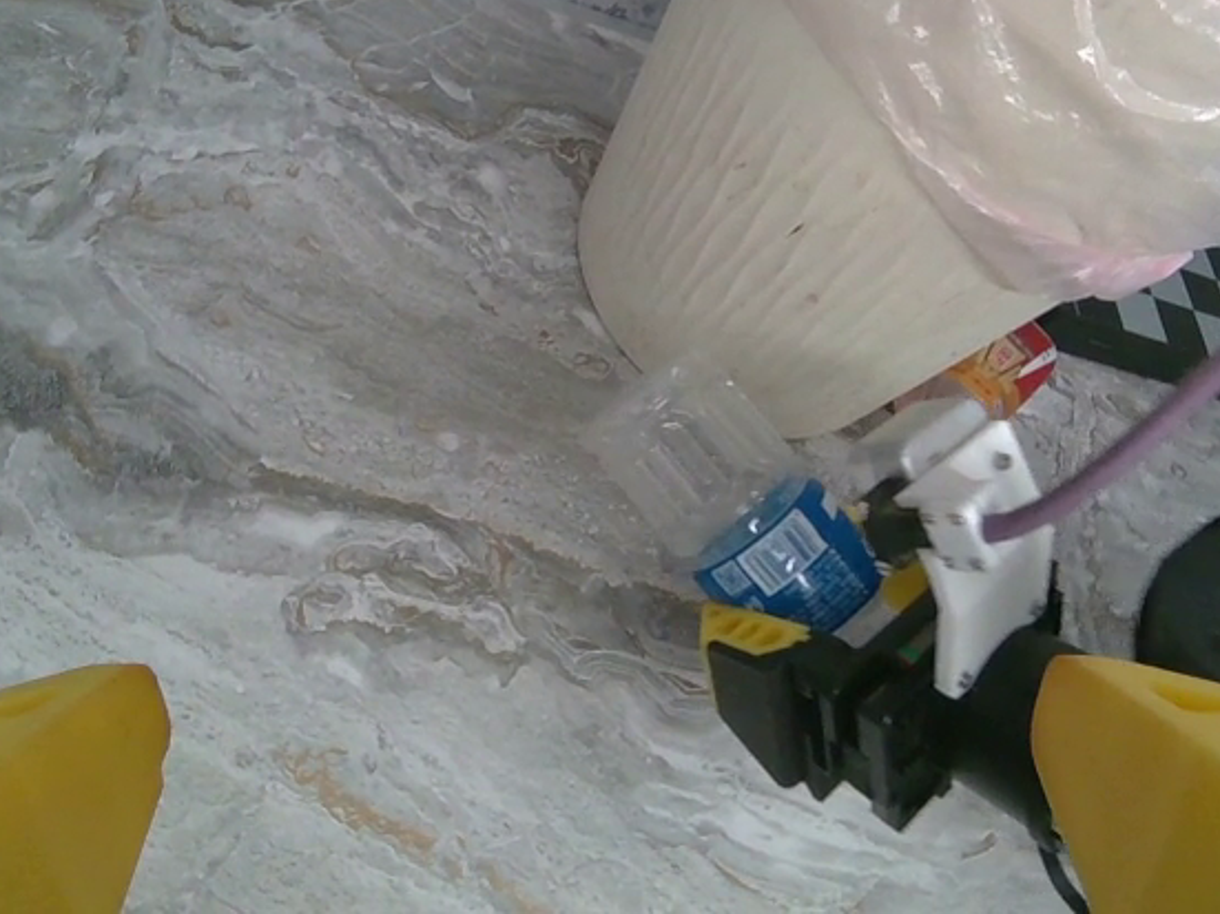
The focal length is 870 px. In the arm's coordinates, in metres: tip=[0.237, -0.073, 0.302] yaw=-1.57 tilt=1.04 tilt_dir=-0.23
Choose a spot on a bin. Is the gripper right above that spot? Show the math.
Bin: at (795, 229)
Where the gripper would land: (319, 853)
Error right in the image ~ 0.136 m
Error up in the image ~ 0.216 m
Image right, in the arm's axes = (cos(yaw), sin(yaw)) = (cos(-1.57), sin(-1.57)) = (0.001, -1.000)
Image up, in the arm's axes = (-sin(yaw), cos(yaw)) = (1.000, 0.001)
Move = error right * image right + error up * image up = 0.136 * (0.001, -1.000) + 0.216 * (1.000, 0.001) = (0.216, -0.136) m
Target = tip + move = (0.237, -0.073) + (0.216, -0.136) = (0.453, -0.209) m
Distance to move = sqrt(0.216**2 + (-0.136)**2) = 0.255 m
Lined up (within 0.02 m)? 0.255 >= 0.02, so no
